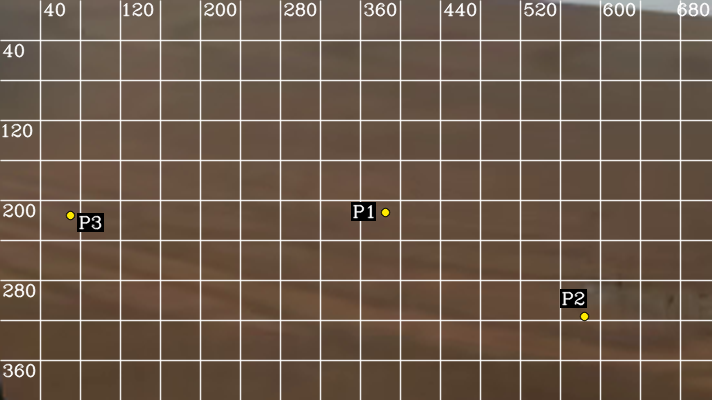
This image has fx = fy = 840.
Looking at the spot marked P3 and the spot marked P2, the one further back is the spot marked P3.
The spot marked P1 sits 39.8 centimeters from the camera.
